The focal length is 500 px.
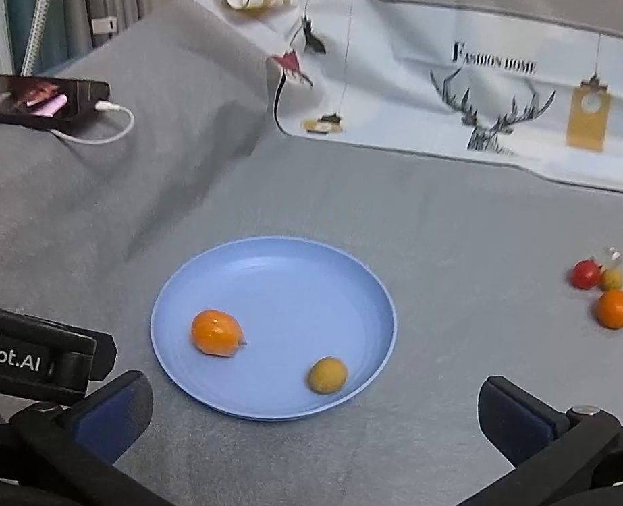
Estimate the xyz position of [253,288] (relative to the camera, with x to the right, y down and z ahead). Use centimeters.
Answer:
(-5.2, 3.2, 45.3)

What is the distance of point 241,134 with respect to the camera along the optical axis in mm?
594

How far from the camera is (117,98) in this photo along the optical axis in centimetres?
44.8

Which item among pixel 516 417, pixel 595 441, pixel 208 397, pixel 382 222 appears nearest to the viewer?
pixel 595 441

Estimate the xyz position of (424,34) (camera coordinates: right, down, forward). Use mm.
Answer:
(164, -322, 680)

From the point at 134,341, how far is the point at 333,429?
17.8 centimetres

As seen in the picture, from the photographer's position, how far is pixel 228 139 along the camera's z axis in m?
0.57

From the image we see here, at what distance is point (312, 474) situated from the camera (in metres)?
0.32

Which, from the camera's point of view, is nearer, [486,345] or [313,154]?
[486,345]

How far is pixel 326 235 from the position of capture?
52.8 cm

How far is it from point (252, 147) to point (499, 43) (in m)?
0.39

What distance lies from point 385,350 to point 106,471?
329 mm

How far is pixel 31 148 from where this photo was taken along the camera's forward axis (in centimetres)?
36.6

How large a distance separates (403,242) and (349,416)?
0.718ft

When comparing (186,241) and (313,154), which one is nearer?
(186,241)

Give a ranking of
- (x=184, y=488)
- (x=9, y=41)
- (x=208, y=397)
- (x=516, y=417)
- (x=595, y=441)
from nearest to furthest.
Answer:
(x=595, y=441) < (x=516, y=417) < (x=184, y=488) < (x=208, y=397) < (x=9, y=41)

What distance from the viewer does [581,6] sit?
58.0 cm

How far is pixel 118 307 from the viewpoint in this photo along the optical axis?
412 millimetres

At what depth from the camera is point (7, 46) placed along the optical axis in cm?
91.2

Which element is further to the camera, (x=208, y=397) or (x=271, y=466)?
(x=208, y=397)

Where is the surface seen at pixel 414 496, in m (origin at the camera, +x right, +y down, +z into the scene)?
(0.070, 0.166, 0.311)

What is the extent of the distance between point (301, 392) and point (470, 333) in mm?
161

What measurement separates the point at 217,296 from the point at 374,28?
0.49 metres
